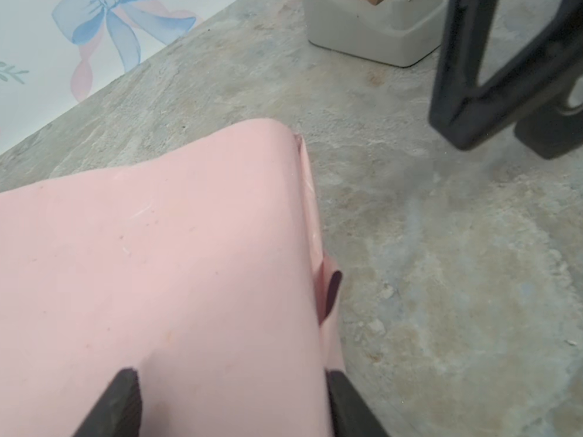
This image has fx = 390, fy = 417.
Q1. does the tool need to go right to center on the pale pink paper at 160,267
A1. no

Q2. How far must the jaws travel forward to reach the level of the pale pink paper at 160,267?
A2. In the gripper's forward direction, the gap from the tips to the pale pink paper at 160,267 measures 4.2 cm.

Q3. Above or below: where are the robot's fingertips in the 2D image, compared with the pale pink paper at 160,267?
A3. In the 2D image, the robot's fingertips are below the pale pink paper at 160,267.

